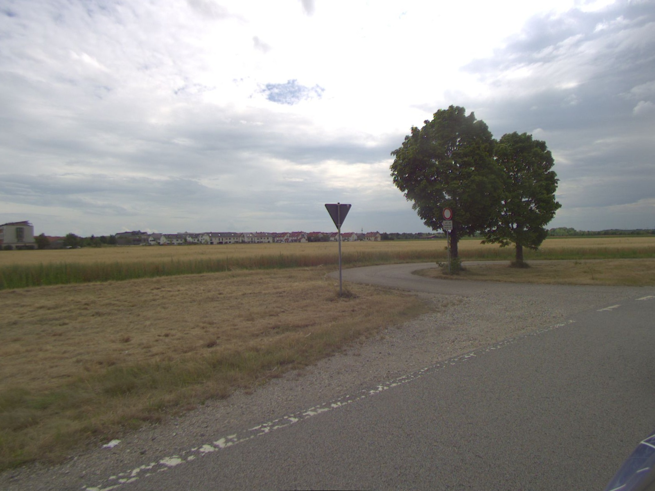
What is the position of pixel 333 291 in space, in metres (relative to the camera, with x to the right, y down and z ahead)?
(0.19, 1.29, 12.02)

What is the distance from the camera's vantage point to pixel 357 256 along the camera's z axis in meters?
31.8

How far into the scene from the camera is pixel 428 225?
22.5m

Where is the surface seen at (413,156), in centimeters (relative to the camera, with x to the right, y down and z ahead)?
(423, -419, 1993)

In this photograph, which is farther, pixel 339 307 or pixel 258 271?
pixel 258 271

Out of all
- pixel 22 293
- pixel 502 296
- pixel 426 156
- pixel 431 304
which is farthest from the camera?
pixel 426 156

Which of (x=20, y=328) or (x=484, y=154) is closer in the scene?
(x=20, y=328)

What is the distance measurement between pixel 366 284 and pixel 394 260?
15.5m

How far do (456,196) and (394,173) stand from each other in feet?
10.9

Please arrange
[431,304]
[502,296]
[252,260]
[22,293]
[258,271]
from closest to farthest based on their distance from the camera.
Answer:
[431,304] → [502,296] → [22,293] → [258,271] → [252,260]

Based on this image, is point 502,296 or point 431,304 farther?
point 502,296

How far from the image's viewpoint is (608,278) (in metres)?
17.5

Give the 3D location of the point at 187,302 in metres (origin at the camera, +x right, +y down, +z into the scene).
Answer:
(-3.83, 1.50, 11.13)

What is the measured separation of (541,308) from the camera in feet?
30.9

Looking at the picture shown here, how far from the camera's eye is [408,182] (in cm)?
2267

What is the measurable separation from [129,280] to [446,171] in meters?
15.3

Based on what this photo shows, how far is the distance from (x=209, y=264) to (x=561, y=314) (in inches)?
711

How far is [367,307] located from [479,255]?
26034 millimetres

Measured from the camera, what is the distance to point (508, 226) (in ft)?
76.9

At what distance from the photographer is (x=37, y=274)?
17.1 meters

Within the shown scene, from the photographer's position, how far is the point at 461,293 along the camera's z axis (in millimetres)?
12490

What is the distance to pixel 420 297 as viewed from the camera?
12.3 m

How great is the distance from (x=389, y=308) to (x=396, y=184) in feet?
45.8
